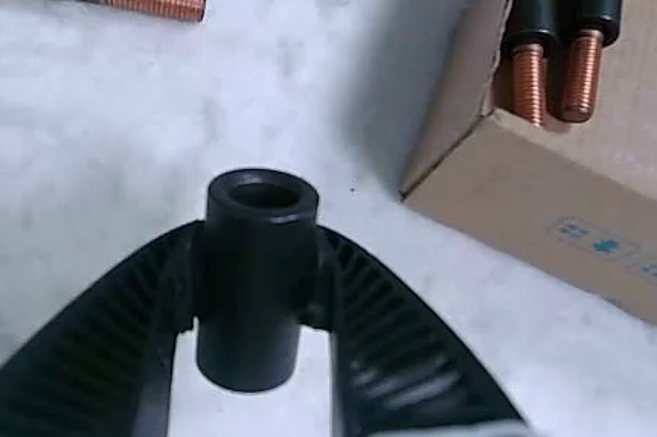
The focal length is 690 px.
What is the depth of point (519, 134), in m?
0.142
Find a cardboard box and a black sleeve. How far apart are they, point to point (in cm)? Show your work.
Cardboard box: pixel (595, 201), depth ≈ 15.0 cm
Black sleeve: pixel (256, 276), depth ≈ 11.8 cm
Gap in the image plane ≈ 7.3 cm
Depth gap = 15.0 − 11.8 = 3.2 cm
Distance = √(gap in the image plane² + depth gap²) = √(7.3² + 3.2²) = 8.0 cm
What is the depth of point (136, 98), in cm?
19.1
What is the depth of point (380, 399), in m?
0.087
